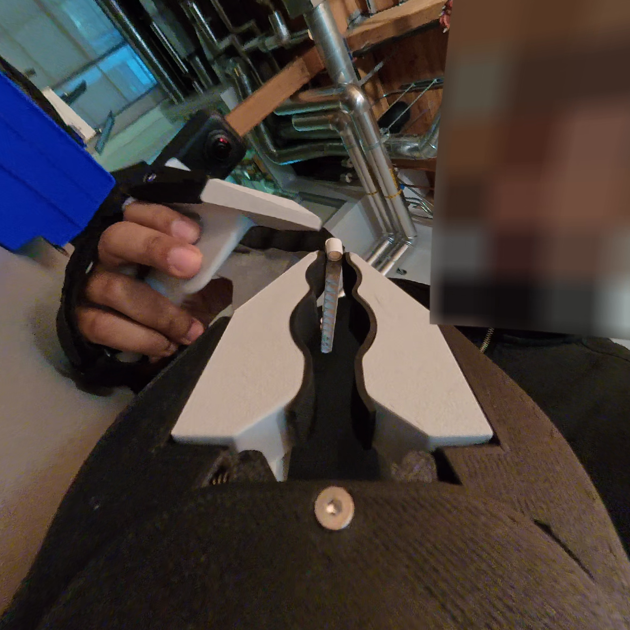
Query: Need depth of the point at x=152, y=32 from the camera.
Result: 467.5 centimeters.
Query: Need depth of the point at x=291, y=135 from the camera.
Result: 365.5 centimeters.
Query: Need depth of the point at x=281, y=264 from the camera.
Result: 19.0 centimeters.
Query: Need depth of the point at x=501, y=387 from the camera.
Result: 7.3 centimeters.
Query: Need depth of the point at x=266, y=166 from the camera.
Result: 425.7 centimeters.
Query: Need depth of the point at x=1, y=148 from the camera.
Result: 25.7 centimeters.
